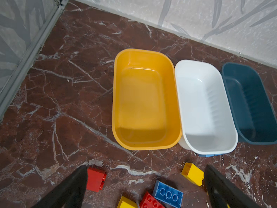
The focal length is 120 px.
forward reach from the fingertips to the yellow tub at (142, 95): 10.5 in
